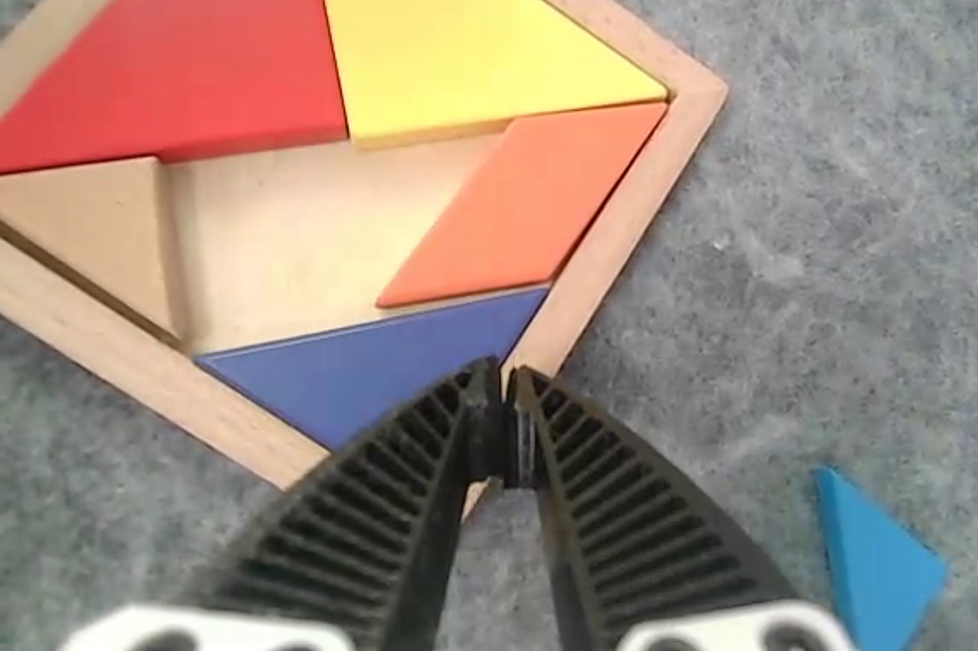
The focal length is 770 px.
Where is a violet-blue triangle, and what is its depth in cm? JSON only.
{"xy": [368, 366], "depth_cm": 14.9}
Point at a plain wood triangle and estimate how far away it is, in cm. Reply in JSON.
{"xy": [103, 229], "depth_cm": 14.1}
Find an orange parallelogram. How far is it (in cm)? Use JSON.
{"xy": [522, 202], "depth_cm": 16.0}
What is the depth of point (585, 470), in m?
0.105
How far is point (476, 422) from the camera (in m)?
0.118
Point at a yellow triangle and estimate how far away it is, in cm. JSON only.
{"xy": [447, 23], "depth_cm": 16.2}
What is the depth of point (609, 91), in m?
0.168
